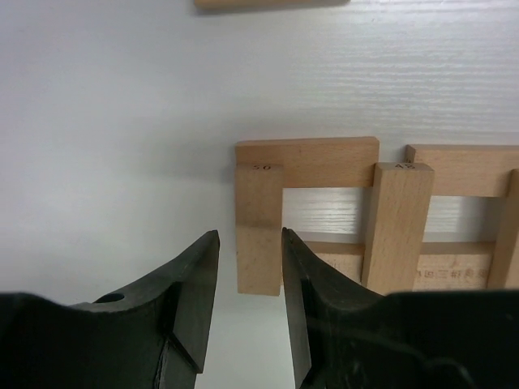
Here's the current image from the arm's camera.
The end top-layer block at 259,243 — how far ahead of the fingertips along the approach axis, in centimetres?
1.1 cm
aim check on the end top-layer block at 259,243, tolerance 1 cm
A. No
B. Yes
A
